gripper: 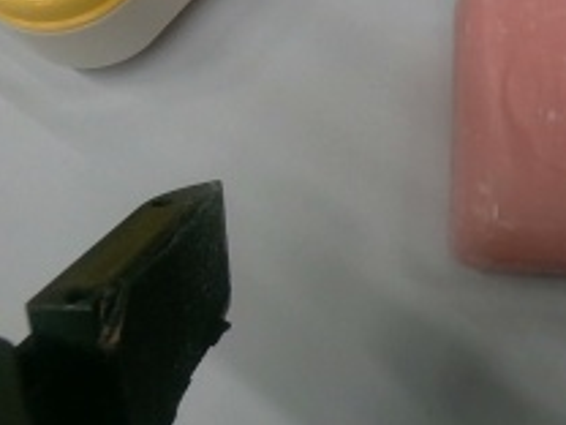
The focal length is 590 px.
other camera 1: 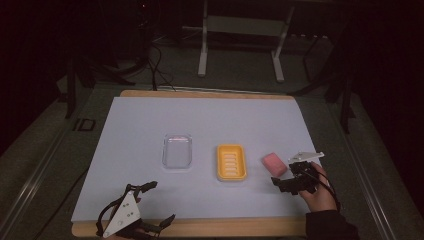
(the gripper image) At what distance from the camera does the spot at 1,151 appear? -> about 18.6 centimetres
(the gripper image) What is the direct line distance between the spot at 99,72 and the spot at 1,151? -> about 3.5 centimetres
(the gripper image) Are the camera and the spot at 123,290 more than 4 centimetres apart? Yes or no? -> yes
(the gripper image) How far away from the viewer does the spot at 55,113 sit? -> about 18.7 centimetres
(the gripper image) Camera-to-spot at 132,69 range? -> about 18.7 centimetres
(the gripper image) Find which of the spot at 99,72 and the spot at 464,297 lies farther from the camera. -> the spot at 99,72
